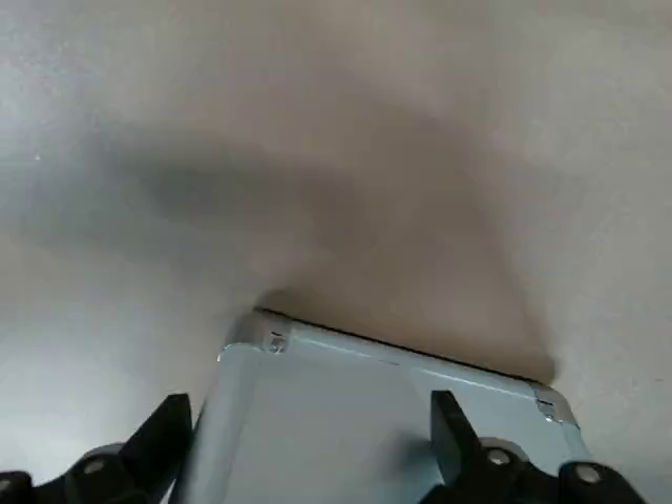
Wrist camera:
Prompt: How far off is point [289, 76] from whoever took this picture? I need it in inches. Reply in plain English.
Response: From where the picture was taken, point [289, 76] is about 4.6 in away.

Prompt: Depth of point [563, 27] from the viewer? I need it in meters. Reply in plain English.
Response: From the viewpoint of this photo, point [563, 27] is 0.105 m away.

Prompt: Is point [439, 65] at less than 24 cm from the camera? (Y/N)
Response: Y

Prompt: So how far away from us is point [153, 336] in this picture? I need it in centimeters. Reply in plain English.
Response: From where the picture was taken, point [153, 336] is about 19.4 cm away.

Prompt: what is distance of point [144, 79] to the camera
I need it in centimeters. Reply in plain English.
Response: From the lens, point [144, 79] is about 12.0 cm away.

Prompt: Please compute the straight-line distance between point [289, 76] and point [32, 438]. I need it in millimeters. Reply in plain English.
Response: The segment joining point [289, 76] and point [32, 438] has a length of 300 mm.

